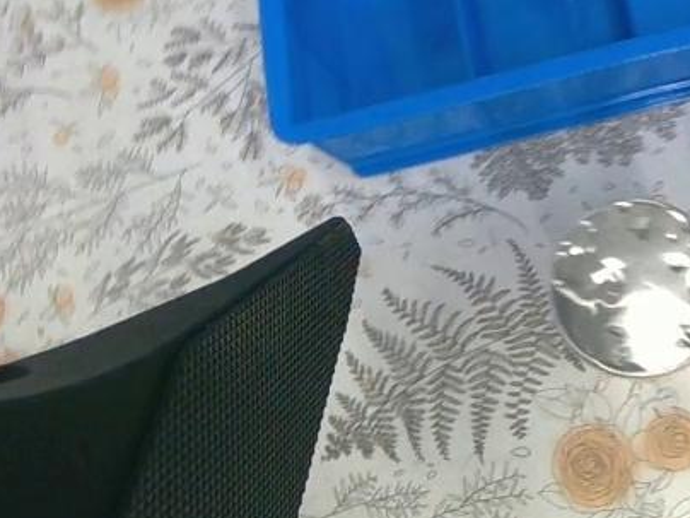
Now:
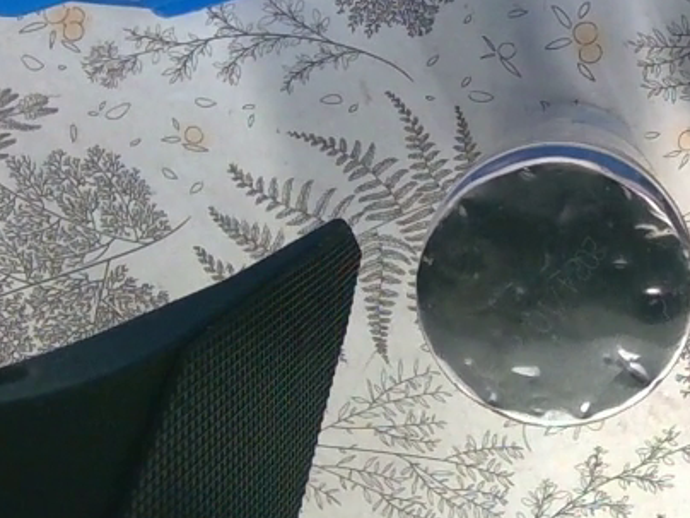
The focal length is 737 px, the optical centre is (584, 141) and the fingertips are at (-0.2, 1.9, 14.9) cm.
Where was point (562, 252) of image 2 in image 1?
[639, 253]
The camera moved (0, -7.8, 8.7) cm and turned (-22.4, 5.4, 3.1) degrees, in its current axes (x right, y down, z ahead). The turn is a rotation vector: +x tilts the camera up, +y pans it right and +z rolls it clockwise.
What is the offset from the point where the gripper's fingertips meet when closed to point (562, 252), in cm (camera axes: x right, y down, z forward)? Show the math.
Same point in image 1: (639, 253)
Lens distortion: small
Corrected for the turn = (639, 253) rotated by (22.4, -5.4, -3.1) degrees = (567, -41)
Disparity in y = -41 − 252 = -293 px
Pixels from centre = -41 − 141 = -182 px
Depth = (focal length × move down − pixels from centre × move ahead) ÷ disparity = (737 × (-7.8) − (-182) × 8.7) ÷ (-293) = (-5748.6 − (-1583.4)) ÷ (-293) = -4165.2 ÷ (-293) = 14.2 cm
Right of the camera = (x − centre x) × depth ÷ focal length = (562 − 584) × 14.2 ÷ 737 = -0.4 cm
Down from the camera = (y − centre y) × depth ÷ focal length = (252 − 141) × 14.2 ÷ 737 = 2.1 cm
Offset = (right, down, depth) − fingertips = (-0.4, 2.1, 14.2) − (-0.2, 1.9, 14.9) = (-0.2, 0.2, -0.7) cm
Between the fingers? yes
